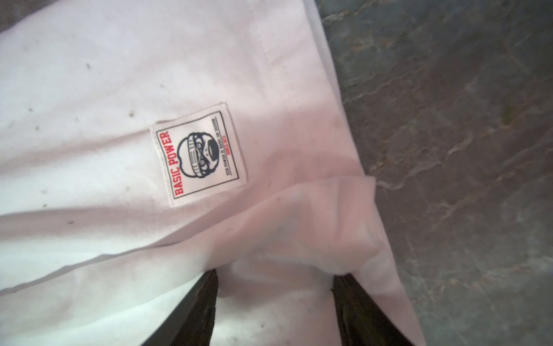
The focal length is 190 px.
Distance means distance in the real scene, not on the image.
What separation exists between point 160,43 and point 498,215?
17.7 cm

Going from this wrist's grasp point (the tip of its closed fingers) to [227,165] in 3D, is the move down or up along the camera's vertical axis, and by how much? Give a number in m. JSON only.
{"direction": "up", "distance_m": 0.052}

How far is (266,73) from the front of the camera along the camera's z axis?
0.09 meters

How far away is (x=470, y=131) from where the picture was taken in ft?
0.30

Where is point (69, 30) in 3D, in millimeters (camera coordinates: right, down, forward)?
(-98, -62, 94)

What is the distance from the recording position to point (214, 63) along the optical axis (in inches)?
3.65

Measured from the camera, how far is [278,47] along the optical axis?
94 millimetres

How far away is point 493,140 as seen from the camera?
0.09 metres

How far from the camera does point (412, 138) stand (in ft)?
0.31

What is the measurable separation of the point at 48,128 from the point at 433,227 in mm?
191

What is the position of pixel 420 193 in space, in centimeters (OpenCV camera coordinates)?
(7.1, 1.1, 9.4)

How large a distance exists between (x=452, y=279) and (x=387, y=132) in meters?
0.07

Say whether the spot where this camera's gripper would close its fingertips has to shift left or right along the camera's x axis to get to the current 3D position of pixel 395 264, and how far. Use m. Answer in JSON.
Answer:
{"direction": "right", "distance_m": 0.061}

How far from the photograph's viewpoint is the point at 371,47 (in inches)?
3.74

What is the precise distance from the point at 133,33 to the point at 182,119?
0.149 feet

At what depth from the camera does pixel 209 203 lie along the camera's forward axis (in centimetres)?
9.4

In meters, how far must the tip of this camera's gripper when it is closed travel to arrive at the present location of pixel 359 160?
0.07

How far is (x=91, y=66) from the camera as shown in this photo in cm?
9.3

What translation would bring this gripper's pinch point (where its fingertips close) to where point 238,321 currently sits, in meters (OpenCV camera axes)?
(-0.016, 0.019, 0.000)

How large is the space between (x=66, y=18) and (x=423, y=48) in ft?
0.57

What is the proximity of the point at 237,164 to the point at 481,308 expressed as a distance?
132 millimetres

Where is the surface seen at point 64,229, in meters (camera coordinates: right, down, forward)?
(-0.097, 0.027, 0.090)
